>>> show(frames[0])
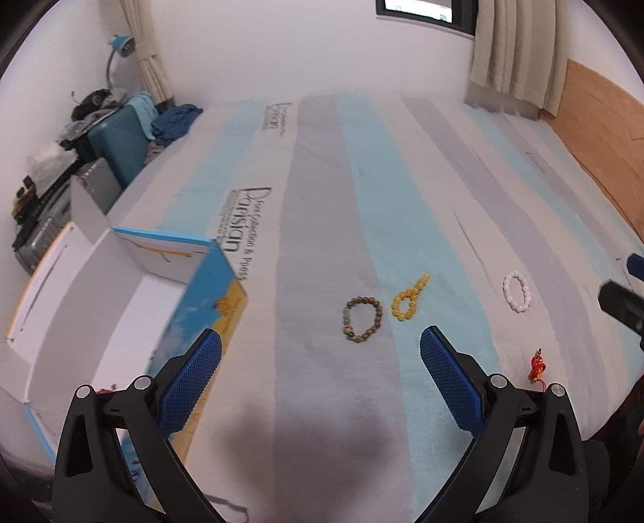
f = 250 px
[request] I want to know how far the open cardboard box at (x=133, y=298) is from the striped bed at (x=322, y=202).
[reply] 40.6 centimetres
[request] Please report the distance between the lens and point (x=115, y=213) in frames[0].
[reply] 54.0 centimetres
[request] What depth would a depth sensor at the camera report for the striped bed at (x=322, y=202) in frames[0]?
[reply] 48.4 centimetres
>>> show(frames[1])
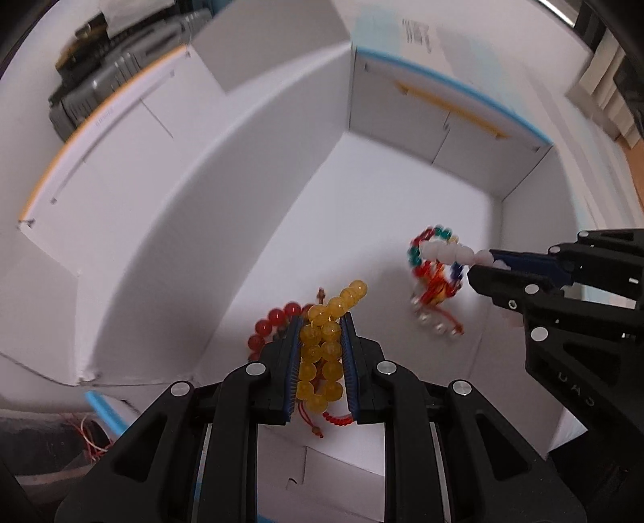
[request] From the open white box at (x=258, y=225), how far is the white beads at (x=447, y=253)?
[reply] 14.2 centimetres
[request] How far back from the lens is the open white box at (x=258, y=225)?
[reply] 19.4 centimetres
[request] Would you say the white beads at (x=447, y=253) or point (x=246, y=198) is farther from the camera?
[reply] point (x=246, y=198)
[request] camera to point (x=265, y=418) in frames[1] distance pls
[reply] 6.4 centimetres
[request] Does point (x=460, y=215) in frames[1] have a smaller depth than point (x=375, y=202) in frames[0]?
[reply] yes
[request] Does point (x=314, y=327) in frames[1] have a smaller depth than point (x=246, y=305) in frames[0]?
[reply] yes
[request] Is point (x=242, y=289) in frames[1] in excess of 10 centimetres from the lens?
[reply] yes
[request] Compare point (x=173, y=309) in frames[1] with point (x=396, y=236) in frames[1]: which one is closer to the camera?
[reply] point (x=173, y=309) in frames[1]
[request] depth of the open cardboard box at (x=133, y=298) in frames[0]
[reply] 34.3 centimetres
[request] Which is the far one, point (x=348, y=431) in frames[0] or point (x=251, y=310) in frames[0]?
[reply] point (x=251, y=310) in frames[0]
